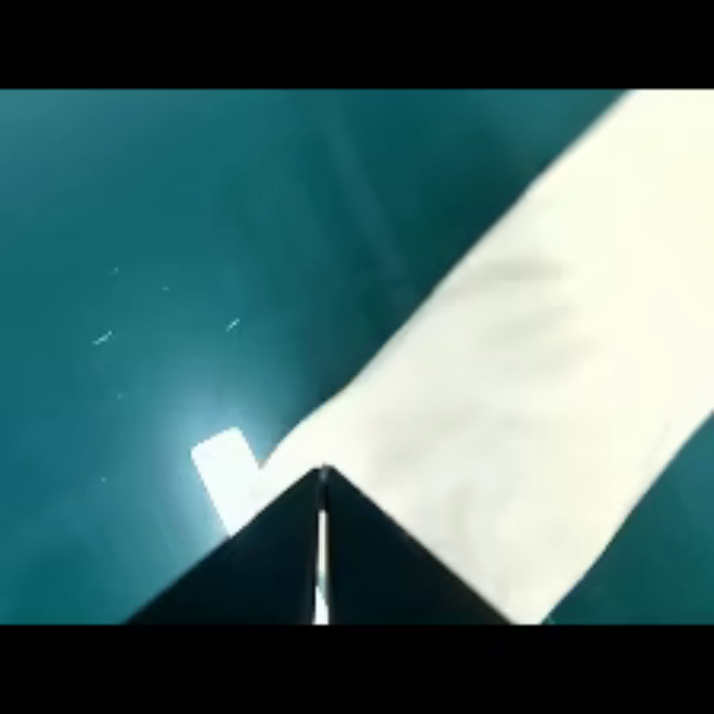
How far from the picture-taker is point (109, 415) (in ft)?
1.455

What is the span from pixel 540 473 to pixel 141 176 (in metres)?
0.287

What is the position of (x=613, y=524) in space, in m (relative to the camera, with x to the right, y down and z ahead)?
(0.153, 0.085, 0.417)

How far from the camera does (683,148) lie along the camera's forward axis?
0.433 m

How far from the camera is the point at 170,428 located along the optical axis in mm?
440

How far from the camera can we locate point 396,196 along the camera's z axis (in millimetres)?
447

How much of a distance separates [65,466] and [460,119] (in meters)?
0.307

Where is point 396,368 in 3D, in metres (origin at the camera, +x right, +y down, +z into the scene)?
(0.036, -0.001, 0.430)

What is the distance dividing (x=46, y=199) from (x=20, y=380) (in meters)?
0.110

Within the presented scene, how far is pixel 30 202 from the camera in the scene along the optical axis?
1.510 feet

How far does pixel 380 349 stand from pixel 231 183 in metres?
0.133

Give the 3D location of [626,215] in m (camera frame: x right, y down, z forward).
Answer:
(0.165, -0.087, 0.429)

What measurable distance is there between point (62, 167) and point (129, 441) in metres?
0.171

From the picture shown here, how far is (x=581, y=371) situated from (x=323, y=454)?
14.9 cm

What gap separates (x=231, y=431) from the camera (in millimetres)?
438

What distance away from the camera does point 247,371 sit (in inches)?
17.38

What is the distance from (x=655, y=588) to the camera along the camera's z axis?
417 mm

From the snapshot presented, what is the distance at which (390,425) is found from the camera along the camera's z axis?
0.425m
